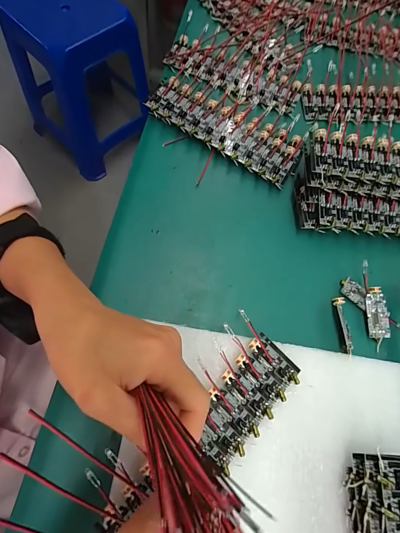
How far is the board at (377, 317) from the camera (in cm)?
25.2
